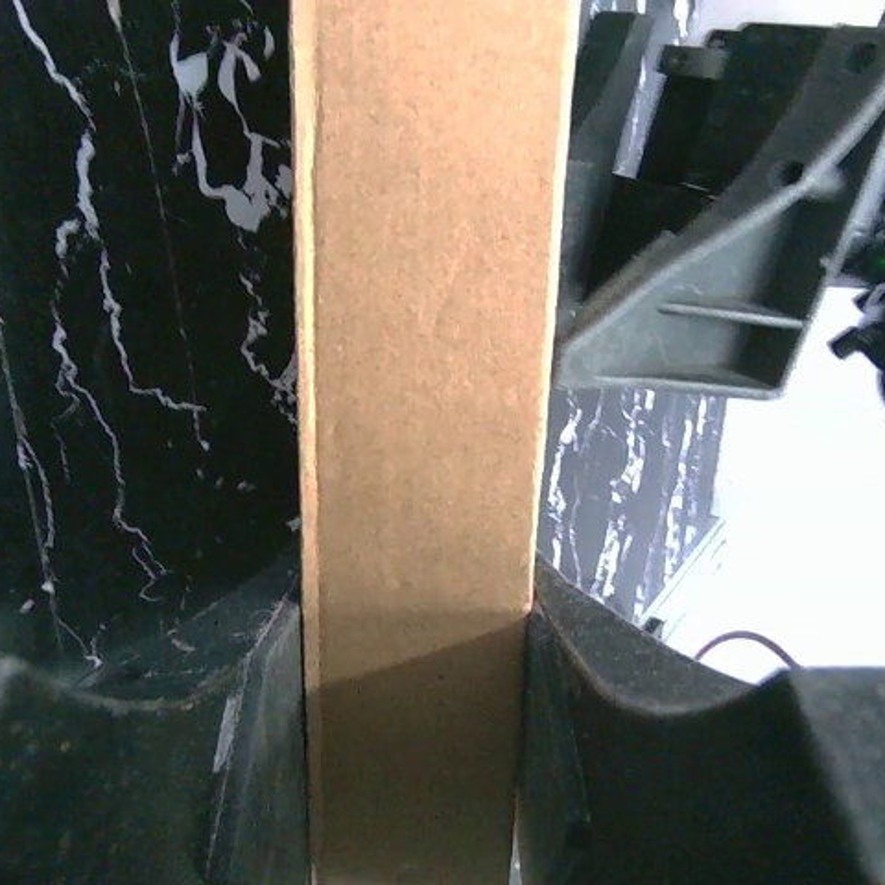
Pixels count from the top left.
In the left-right direction, how far is the cardboard at [432, 102] from the fingers, in cm?
right: 0.3
